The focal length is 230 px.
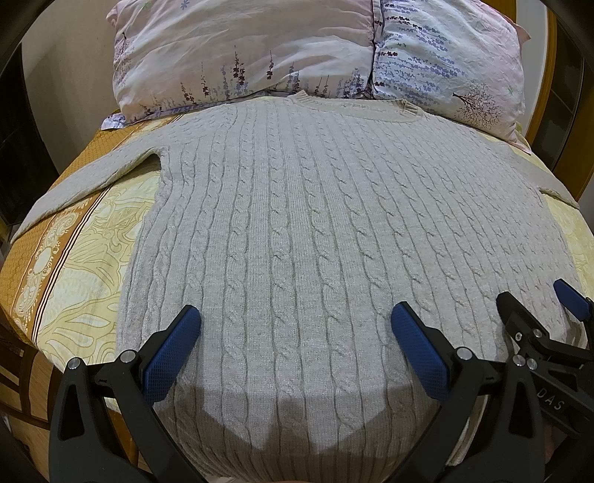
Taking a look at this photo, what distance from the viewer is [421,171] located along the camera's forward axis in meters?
0.200

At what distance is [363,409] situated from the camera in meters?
0.086

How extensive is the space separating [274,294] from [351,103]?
34.4cm

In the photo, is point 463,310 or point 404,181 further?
point 404,181

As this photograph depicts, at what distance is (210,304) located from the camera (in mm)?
121

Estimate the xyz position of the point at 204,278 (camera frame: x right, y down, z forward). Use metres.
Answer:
(-0.056, 0.022, 0.131)

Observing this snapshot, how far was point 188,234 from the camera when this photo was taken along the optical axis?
0.497ft

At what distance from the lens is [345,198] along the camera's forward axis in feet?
0.570

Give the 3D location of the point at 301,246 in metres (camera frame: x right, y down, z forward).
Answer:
(0.003, 0.003, 0.146)

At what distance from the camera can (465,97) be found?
0.930 ft

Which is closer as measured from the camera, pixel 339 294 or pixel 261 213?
pixel 339 294

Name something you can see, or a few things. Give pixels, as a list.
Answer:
- yellow patterned bedspread (85,238)

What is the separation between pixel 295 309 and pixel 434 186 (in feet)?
0.563

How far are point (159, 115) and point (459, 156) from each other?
0.537 m

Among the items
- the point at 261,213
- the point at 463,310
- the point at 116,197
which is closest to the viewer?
the point at 463,310

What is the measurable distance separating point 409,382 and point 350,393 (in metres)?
0.032

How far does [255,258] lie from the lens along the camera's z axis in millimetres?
140

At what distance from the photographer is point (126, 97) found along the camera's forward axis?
0.307 metres
